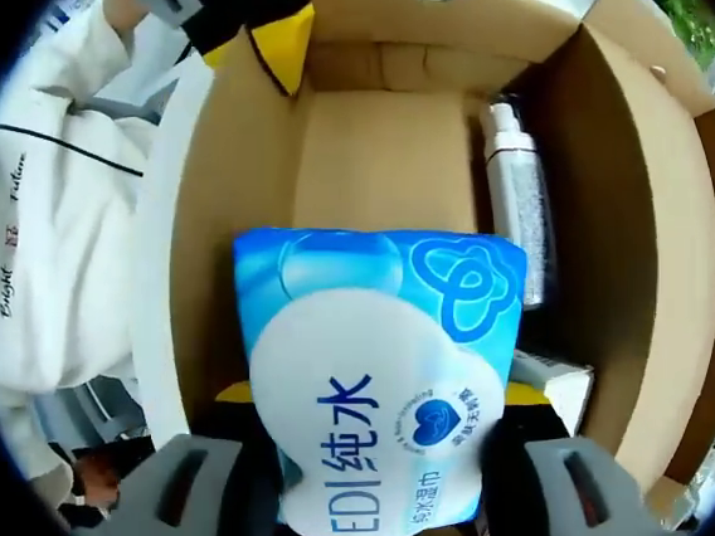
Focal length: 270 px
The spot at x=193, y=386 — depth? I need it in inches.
about 2.7 inches
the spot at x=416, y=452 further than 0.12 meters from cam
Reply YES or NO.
NO
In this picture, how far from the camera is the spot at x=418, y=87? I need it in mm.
about 137 millimeters
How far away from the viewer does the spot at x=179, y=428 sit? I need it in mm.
about 158 millimeters
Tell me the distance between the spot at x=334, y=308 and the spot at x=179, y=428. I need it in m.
about 0.218 meters
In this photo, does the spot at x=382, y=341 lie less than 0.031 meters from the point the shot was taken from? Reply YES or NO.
NO
